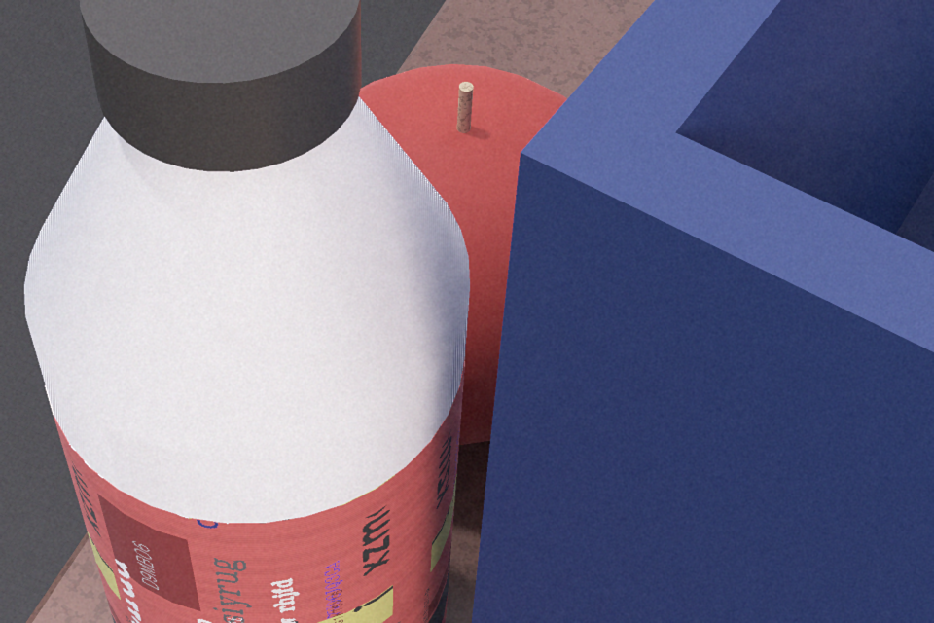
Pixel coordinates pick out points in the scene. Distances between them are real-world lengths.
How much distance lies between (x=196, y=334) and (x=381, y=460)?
3.2 cm

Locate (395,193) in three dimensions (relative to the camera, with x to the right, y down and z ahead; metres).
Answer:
(-0.009, -0.014, 0.185)

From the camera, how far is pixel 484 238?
0.871 ft

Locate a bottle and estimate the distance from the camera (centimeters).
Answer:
[252, 325], 17.6 centimeters

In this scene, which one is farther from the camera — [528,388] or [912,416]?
[528,388]

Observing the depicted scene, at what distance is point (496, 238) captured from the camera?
10.47 inches

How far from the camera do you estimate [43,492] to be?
1239 millimetres

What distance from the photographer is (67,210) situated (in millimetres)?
186

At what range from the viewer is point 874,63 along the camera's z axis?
0.693 feet

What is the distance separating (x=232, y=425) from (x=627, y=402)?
56 millimetres

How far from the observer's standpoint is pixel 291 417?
182 millimetres

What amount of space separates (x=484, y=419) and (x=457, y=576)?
35 millimetres

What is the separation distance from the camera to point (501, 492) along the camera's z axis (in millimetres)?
171

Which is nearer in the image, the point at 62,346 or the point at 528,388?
the point at 528,388

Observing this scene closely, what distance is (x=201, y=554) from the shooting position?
0.663 feet

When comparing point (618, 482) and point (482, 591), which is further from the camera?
point (482, 591)

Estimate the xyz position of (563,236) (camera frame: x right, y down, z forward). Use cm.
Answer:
(0.9, -0.7, 13.5)

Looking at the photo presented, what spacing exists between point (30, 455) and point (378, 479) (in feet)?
3.683
